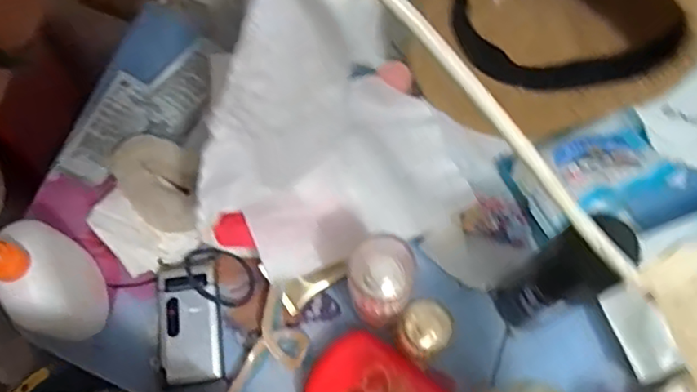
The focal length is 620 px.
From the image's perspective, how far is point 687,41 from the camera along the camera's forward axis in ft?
1.568

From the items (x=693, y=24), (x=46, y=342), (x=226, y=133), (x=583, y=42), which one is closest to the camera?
(x=226, y=133)

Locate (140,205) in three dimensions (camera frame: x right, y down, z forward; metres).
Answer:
(-0.191, 0.009, 0.575)

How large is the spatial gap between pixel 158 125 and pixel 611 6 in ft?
1.473

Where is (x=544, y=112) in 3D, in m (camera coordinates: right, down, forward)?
(0.181, -0.077, 0.568)

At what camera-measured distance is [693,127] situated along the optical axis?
60.3 cm

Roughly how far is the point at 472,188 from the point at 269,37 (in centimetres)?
29.0

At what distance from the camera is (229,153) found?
0.413 meters

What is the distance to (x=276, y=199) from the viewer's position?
0.496m

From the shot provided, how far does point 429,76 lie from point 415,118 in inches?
7.74

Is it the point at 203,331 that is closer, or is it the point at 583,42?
the point at 203,331

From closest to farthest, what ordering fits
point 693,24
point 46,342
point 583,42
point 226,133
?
point 226,133
point 693,24
point 46,342
point 583,42

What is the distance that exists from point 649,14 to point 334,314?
0.407 m

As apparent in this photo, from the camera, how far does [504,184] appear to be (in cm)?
57.9

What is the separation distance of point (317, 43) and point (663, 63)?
32.2cm

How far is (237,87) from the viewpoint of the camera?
35.1 cm

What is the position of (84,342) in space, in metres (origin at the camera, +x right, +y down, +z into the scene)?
(-0.232, 0.129, 0.551)

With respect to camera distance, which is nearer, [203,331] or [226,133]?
[226,133]

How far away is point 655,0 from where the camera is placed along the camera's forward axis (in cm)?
56.9

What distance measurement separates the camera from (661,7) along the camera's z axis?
573mm

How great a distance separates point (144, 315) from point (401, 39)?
0.388m

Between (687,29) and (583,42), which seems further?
(583,42)

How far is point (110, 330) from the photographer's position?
1.832 feet
